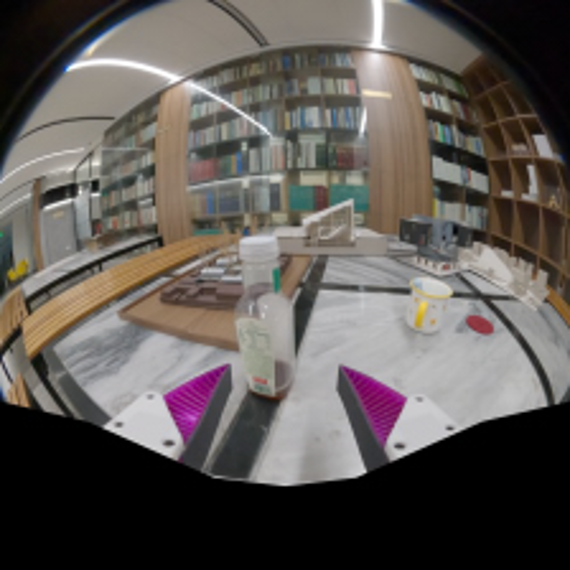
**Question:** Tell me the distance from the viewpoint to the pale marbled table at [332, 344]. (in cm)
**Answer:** Somewhere near 38.7 centimeters.

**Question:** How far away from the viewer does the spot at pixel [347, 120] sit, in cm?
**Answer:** The spot at pixel [347, 120] sits about 187.3 centimeters away.

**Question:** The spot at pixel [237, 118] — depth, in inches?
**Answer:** It's roughly 83.3 inches from the lens.

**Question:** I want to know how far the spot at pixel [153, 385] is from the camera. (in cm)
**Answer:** The camera is 28.1 centimeters from the spot at pixel [153, 385].

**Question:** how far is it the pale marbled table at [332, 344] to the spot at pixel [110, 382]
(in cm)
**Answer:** Somewhere around 41.4 centimeters.

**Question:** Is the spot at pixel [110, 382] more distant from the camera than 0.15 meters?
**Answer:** yes

